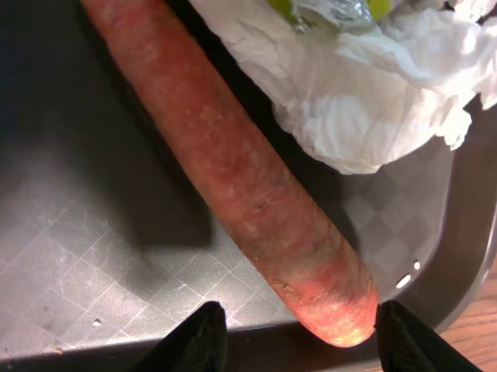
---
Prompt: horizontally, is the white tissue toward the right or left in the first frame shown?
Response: Right

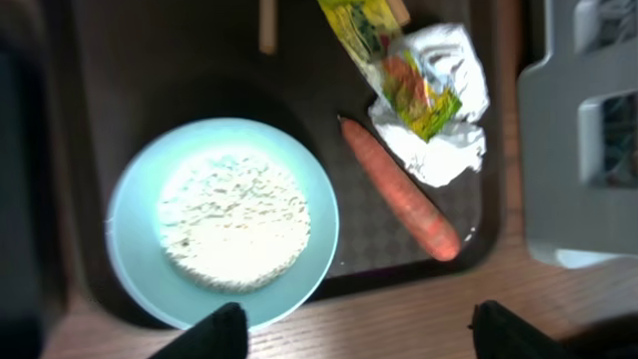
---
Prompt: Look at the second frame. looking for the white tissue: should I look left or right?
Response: Right

